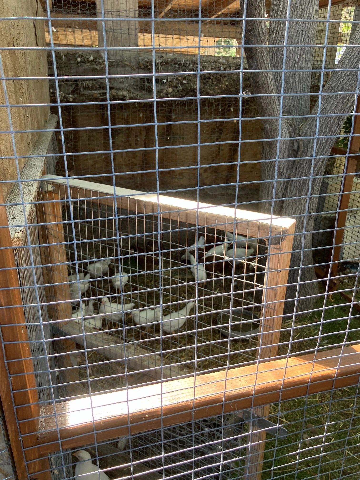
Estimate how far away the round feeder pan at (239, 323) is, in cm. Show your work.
Edge pixels: (217, 323), (259, 323)
Real size ~ 30.6 cm
Size in the image = 259 - 217 = 42 px
Focal length ~ 380 px
Depth = focal length * real size / size in the image = 380 * 30.6 / 42 = 276.9 cm
